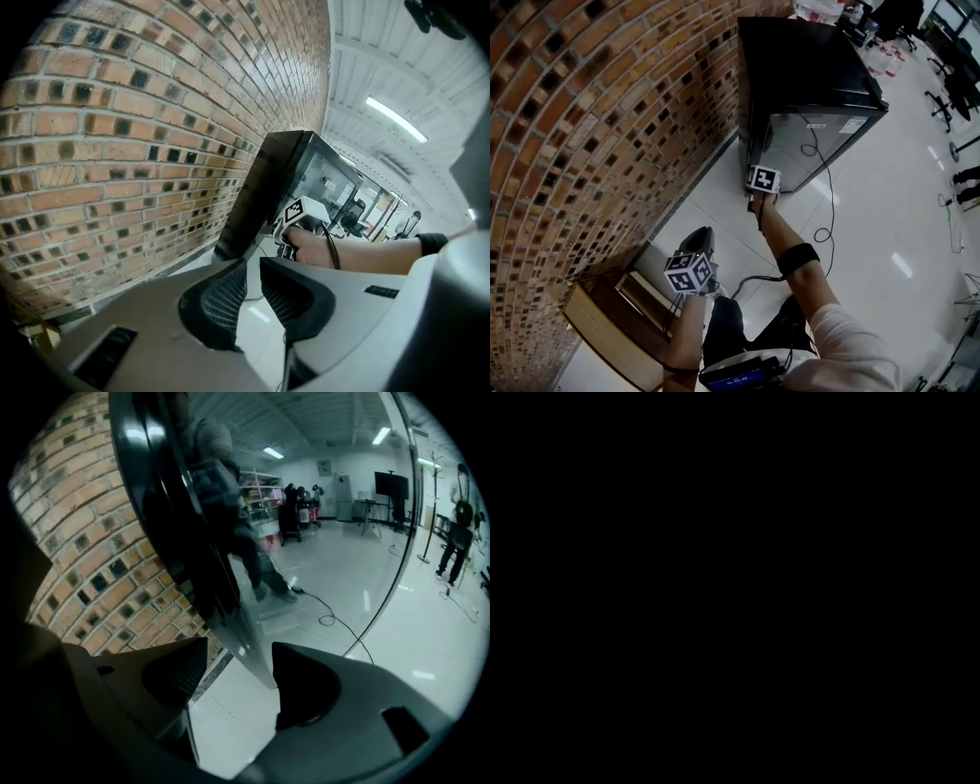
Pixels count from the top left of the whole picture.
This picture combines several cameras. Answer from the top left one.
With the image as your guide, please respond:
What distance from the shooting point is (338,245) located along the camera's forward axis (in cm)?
17.4

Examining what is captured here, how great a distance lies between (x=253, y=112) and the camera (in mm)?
532

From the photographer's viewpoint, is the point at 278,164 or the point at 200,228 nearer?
the point at 278,164

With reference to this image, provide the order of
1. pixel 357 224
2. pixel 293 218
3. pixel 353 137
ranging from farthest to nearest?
pixel 353 137
pixel 357 224
pixel 293 218

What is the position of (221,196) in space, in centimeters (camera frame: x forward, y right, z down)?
(75.3, -14.8, 0.0)

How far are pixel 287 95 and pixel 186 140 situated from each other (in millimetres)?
757

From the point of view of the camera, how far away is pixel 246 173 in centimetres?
86.1

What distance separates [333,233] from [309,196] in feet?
11.727

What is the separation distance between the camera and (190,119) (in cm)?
33.2

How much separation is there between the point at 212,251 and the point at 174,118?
41.31 inches

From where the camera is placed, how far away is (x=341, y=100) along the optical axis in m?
1.777

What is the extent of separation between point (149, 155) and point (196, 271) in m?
0.375

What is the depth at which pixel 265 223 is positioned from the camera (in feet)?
1.358

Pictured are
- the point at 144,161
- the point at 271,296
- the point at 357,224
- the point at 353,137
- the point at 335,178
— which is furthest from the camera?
the point at 353,137

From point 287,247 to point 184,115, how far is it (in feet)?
1.544

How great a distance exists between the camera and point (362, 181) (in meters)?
0.400

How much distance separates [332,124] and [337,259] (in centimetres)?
443.6

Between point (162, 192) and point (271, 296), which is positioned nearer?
point (271, 296)

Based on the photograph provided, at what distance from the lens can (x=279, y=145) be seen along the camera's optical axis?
1.459 ft

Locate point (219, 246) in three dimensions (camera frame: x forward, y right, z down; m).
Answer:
(0.840, -0.185, 0.368)

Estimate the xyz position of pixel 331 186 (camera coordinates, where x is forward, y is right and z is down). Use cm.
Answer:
(38.0, 31.5, -3.4)

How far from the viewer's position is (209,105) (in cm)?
34.8

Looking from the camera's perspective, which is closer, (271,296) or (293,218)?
(271,296)
